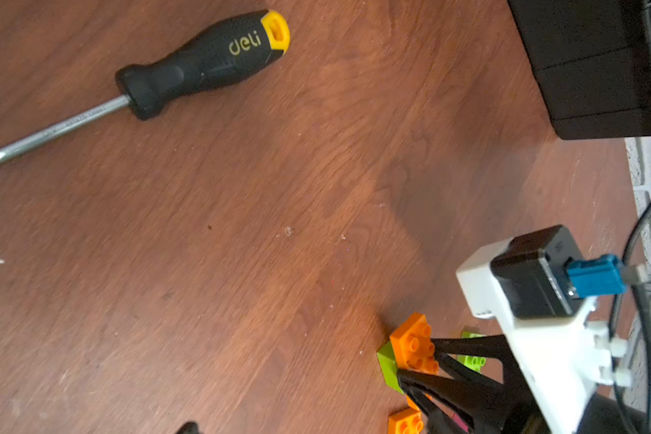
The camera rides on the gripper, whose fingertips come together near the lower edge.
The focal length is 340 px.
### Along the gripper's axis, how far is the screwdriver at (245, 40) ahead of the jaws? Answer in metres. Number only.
0.126

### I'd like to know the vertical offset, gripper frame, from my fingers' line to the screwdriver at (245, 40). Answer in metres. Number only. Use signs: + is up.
0.093

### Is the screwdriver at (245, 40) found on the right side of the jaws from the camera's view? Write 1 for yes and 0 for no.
0

